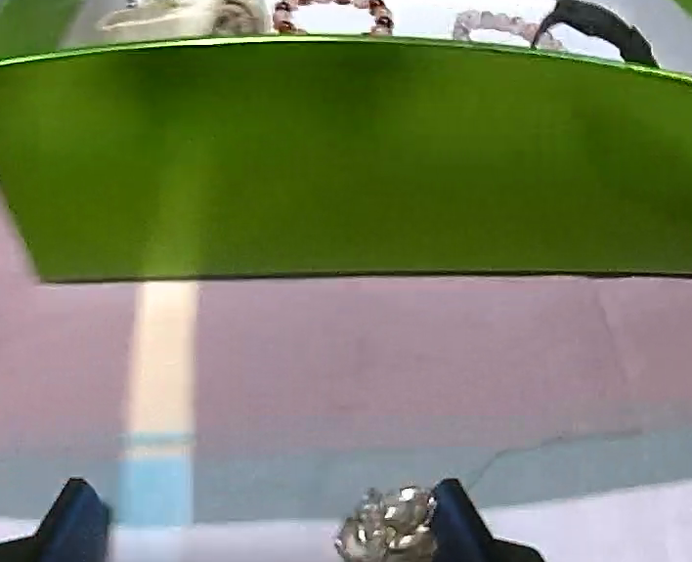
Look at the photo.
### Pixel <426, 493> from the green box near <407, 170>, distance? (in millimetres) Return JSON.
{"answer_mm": 68}

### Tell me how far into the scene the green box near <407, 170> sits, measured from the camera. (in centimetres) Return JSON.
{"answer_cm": 12.7}

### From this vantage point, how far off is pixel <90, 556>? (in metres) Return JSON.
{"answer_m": 0.095}

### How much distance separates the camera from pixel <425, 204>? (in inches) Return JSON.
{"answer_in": 5.3}

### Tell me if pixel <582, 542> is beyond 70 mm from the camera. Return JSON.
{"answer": true}

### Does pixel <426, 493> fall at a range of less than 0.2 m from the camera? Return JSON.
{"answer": true}

